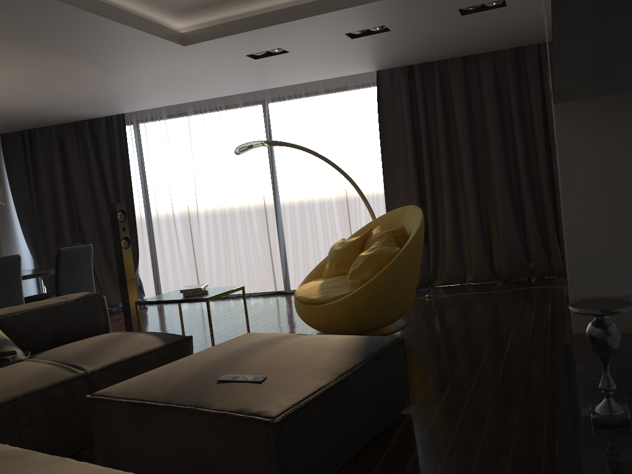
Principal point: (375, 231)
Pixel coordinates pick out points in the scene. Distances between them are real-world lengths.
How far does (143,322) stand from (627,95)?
5449 millimetres

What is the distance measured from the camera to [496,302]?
514 cm

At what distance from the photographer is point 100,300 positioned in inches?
144

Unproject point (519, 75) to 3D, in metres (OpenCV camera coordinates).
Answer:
(1.54, -1.67, 5.82)

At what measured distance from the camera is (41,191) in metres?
7.52

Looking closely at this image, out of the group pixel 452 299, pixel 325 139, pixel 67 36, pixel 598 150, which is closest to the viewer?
pixel 598 150

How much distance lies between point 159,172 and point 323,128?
2391 mm

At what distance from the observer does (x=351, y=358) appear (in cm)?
242

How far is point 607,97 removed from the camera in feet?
8.47

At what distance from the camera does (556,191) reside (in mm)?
5813

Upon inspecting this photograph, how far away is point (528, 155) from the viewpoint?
5.90 m

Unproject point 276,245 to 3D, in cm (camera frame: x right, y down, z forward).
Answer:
(-128, 18, 701)

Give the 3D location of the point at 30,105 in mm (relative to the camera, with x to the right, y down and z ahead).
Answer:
(-3742, -1364, 5888)

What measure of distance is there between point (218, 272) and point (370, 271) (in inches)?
145

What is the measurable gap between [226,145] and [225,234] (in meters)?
1.15

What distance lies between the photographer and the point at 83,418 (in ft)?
8.69

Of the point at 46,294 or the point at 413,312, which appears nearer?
the point at 413,312

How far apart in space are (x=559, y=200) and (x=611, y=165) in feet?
10.9

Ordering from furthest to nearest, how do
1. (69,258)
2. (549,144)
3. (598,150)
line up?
(549,144) → (69,258) → (598,150)

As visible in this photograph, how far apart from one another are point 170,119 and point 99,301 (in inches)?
162

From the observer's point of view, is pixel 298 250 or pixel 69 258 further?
pixel 298 250

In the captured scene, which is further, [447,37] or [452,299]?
[452,299]

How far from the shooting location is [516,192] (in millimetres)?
6038
